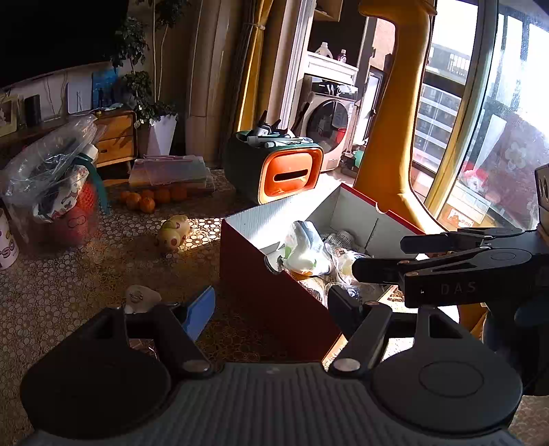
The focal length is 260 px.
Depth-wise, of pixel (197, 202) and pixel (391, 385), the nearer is pixel (391, 385).
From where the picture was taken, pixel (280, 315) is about 11.6 inches away.
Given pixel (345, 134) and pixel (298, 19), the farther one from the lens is pixel (345, 134).
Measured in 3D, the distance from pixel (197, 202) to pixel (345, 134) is 76.9 inches.
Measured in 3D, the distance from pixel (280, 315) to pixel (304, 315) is 1.7 inches.
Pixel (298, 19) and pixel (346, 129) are 43.5 inches apart.
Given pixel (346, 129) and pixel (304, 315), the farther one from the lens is pixel (346, 129).
